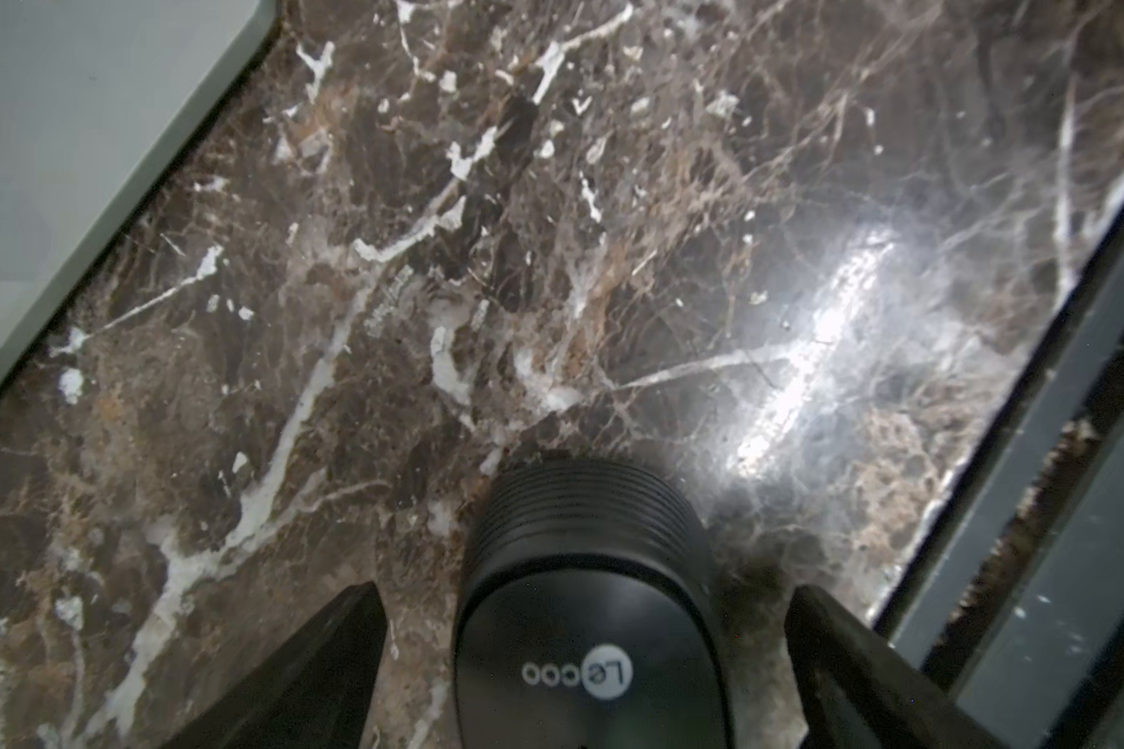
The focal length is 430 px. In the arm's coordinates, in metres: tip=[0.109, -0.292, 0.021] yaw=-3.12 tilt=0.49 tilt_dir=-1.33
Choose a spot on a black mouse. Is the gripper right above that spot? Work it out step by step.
Black mouse: at (591, 621)
Where the gripper would land: (582, 608)
Error right in the picture ≈ 0.003 m
Error up in the picture ≈ 0.007 m (measured in the arm's xy plane; from this camera angle, the point appears below the landing spot)
Picture right, in the arm's axes = (cos(yaw), sin(yaw)) = (cos(-3.12), sin(-3.12)) = (-1.000, -0.022)
Picture up, in the arm's axes = (-sin(yaw), cos(yaw)) = (0.022, -1.000)
Move = error right · picture right + error up · picture up = 0.003 · (-1.000, -0.022) + 0.007 · (0.022, -1.000) = (-0.003, -0.007) m
New position = tip + move = (0.109, -0.292) + (-0.003, -0.007) = (0.106, -0.299) m
Distance to move = √((-0.003)² + (-0.007)²) = 0.008 m
Lined up (within 0.02 m)? 0.008 < 0.02, so yes
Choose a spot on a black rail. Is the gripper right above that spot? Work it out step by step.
Black rail: at (1067, 515)
Where the gripper would land: (582, 608)
Error right in the picture ≈ 0.108 m
Error up in the picture ≈ 0.019 m
Picture right, in the arm's axes = (cos(yaw), sin(yaw)) = (cos(-3.12), sin(-3.12)) = (-1.000, -0.022)
Picture up, in the arm's axes = (-sin(yaw), cos(yaw)) = (0.022, -1.000)
Move = error right · picture right + error up · picture up = 0.108 · (-1.000, -0.022) + 0.019 · (0.022, -1.000) = (-0.108, -0.021) m
New position = tip + move = (0.109, -0.292) + (-0.108, -0.021) = (0.001, -0.313) m
Distance to move = √((-0.108)² + (-0.021)²) = 0.110 m
Lined up (within 0.02 m)? 0.110 ≥ 0.02, so no
